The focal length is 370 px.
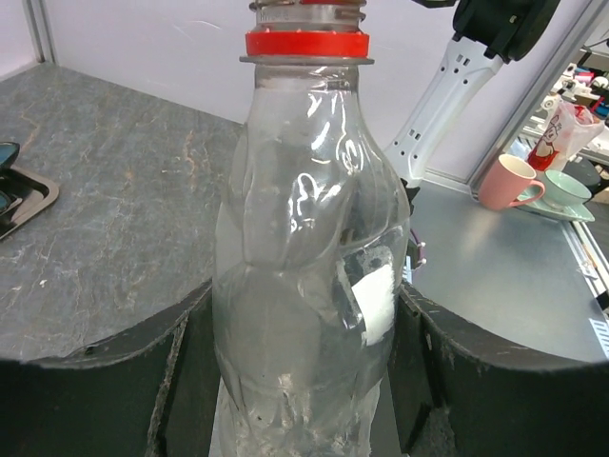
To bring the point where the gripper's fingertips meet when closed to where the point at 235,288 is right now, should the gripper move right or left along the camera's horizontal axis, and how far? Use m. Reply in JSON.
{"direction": "left", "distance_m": 0.017}

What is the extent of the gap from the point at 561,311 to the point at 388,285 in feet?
2.322

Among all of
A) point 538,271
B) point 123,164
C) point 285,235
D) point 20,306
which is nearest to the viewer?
point 285,235

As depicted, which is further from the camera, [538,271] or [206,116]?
[206,116]

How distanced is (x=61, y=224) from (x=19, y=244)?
2.16 inches

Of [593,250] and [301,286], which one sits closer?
[301,286]

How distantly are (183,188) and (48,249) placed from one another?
0.711 ft

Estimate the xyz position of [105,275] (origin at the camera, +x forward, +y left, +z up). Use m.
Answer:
(0.478, 0.264, -0.059)

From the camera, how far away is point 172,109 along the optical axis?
0.794 meters

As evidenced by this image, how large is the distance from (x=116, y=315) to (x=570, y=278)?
79.7 cm

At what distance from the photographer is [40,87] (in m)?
0.732

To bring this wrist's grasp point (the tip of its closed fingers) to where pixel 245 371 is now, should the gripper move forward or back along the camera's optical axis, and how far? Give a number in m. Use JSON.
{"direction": "back", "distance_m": 0.050}

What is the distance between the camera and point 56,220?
519 millimetres

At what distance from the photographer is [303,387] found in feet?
0.317

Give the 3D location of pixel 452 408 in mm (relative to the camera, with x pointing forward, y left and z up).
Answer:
(69, -27, -34)

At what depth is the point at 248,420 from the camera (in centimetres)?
10.8

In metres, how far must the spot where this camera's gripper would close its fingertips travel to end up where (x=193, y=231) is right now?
0.455

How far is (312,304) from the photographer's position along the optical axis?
0.290 ft

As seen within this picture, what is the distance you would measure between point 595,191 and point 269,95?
6.336 feet

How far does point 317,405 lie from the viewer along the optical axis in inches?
3.94

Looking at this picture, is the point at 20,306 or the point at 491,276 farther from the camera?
the point at 491,276

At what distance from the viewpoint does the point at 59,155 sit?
2.003ft

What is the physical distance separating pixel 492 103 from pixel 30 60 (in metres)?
0.984

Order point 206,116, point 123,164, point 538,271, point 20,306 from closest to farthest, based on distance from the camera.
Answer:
1. point 20,306
2. point 123,164
3. point 538,271
4. point 206,116

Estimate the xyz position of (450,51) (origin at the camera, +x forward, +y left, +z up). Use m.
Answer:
(0.459, -0.175, 0.221)

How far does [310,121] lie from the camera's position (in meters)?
0.085

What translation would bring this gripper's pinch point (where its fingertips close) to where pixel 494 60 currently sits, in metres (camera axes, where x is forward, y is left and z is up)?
(0.285, -0.219, 0.218)
